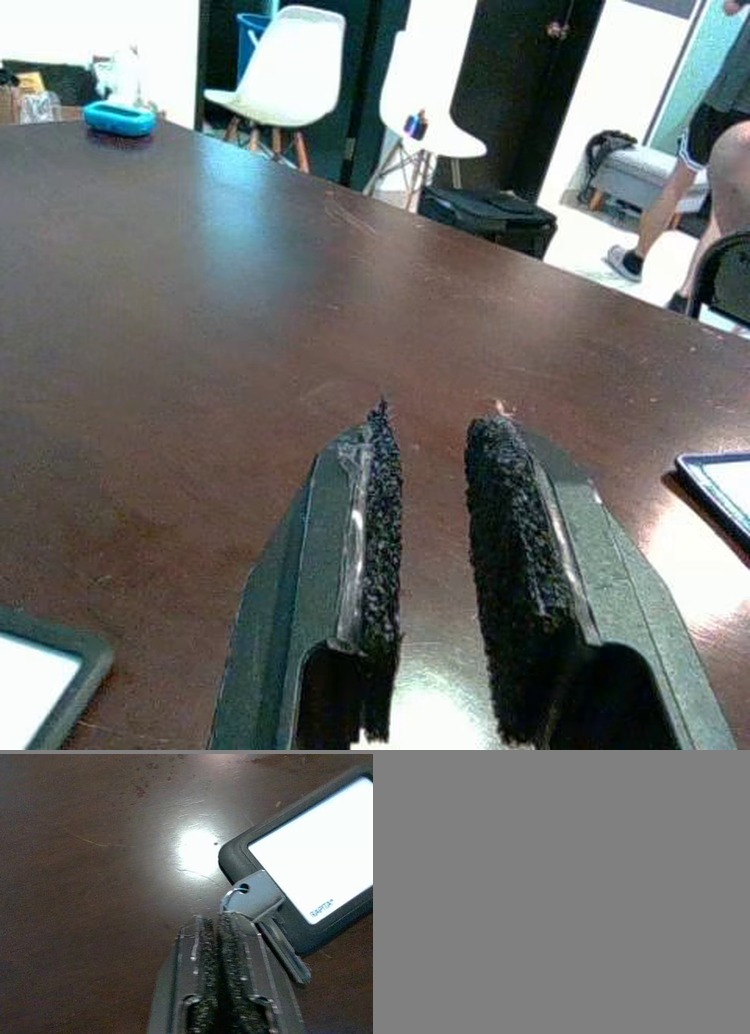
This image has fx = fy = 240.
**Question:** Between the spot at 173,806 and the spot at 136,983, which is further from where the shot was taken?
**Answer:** the spot at 173,806

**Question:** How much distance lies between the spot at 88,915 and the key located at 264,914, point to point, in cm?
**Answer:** 9 cm

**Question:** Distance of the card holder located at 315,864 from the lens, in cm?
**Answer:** 11 cm

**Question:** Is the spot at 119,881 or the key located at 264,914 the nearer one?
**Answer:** the key located at 264,914

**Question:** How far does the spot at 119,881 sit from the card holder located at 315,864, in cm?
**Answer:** 10 cm

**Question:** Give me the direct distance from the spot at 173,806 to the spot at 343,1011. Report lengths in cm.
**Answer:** 13 cm

